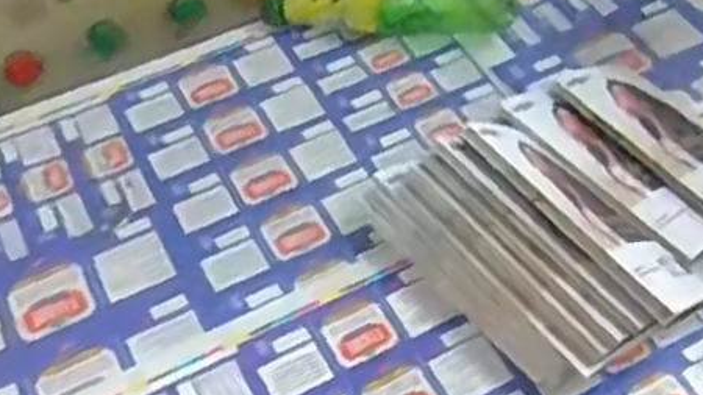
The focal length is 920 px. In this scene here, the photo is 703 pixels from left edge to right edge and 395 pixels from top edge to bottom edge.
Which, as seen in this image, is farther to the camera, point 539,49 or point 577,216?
point 539,49

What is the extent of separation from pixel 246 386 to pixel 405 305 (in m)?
0.122

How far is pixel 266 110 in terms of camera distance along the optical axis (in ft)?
2.490

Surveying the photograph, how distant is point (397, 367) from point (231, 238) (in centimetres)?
16.4

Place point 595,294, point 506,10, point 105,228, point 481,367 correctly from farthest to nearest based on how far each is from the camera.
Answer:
point 506,10
point 105,228
point 481,367
point 595,294

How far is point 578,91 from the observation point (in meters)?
0.699

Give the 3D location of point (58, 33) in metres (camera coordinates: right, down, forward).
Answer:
(-0.252, -0.142, 0.804)

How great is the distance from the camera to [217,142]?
744 mm

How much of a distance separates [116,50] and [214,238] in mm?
247

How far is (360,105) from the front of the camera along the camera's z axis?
753mm

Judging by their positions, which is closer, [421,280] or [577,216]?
[577,216]

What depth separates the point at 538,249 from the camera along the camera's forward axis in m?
0.567

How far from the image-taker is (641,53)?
2.569ft

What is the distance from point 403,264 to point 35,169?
1.009 ft

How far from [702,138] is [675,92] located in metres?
0.061

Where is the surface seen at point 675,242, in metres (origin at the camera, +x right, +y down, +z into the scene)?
(0.218, 0.030, 0.608)

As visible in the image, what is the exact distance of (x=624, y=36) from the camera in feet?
2.584

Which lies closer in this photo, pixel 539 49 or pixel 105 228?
pixel 105 228

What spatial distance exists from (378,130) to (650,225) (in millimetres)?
230

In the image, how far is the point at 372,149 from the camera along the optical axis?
730 mm

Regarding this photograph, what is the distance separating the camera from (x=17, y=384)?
617mm

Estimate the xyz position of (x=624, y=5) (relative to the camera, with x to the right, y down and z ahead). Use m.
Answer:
(0.244, -0.172, 0.812)

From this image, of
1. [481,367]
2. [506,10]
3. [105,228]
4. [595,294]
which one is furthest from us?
[506,10]
